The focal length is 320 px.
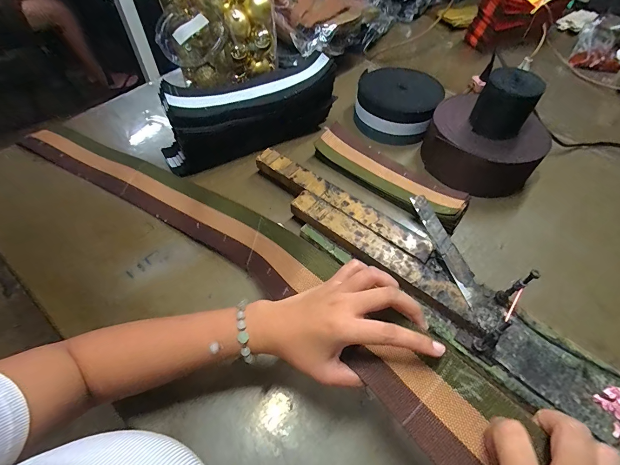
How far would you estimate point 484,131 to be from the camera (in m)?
0.548

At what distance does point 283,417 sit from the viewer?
0.363m

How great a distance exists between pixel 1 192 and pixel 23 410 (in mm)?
583

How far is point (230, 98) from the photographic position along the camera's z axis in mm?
547

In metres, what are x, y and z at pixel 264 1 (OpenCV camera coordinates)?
(-0.077, -0.390, 0.538)

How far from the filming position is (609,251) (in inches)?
19.10

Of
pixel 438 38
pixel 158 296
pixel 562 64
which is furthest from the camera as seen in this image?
pixel 438 38

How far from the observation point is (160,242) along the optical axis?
19.84 inches

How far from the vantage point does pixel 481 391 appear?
244mm

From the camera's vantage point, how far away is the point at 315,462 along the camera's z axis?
0.338 meters

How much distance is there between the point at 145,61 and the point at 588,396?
1776mm

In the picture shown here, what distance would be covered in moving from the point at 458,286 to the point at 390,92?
1.335 feet

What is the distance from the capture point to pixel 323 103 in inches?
23.96

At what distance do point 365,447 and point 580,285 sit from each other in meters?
0.383

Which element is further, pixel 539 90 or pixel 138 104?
pixel 138 104

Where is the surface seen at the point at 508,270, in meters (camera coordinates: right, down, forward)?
(0.297, 0.057, 0.478)

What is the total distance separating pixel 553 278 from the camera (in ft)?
1.531

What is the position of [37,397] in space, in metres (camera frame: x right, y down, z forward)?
(-0.234, 0.142, 0.275)

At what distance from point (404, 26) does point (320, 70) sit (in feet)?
2.170

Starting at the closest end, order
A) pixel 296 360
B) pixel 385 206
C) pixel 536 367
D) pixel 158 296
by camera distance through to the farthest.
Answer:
pixel 296 360 → pixel 536 367 → pixel 158 296 → pixel 385 206

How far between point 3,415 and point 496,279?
1.789ft

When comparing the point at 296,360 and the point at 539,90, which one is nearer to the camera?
the point at 296,360

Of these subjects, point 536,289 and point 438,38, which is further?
point 438,38
